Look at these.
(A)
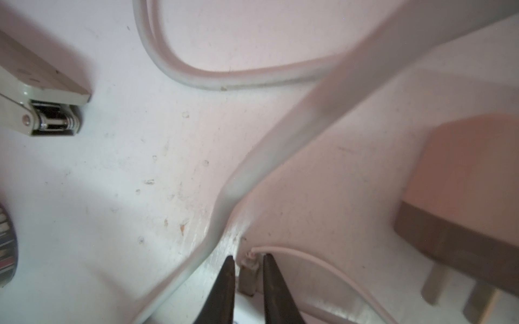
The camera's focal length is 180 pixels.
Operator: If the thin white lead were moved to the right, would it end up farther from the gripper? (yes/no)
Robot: Yes.
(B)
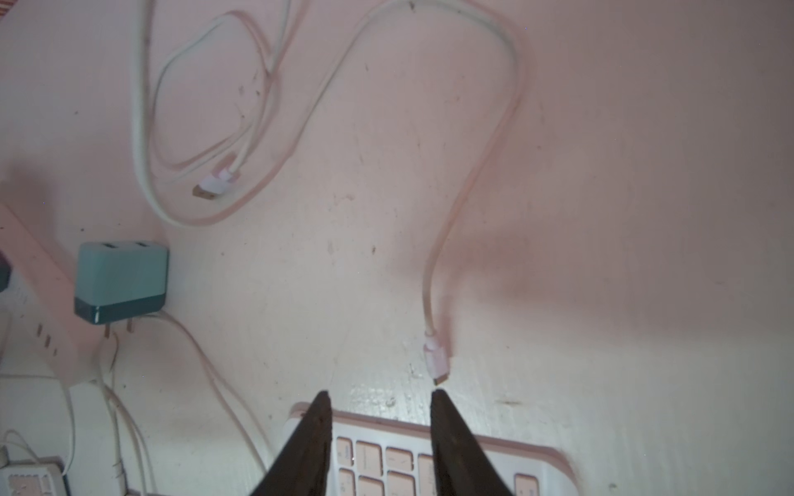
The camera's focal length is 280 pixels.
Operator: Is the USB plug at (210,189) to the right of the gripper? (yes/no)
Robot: No.
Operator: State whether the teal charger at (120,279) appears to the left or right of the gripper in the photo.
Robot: Left.
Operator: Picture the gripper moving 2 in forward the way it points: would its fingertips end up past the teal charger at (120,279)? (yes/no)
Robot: No.
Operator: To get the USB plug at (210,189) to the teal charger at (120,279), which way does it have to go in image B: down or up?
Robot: Down.
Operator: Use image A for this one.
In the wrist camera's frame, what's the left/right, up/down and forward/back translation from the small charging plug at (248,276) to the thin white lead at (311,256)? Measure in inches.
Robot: Right 1.3 in, up 0.5 in, back 0.3 in.
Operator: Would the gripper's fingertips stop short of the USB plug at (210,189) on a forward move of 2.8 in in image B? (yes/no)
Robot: Yes.
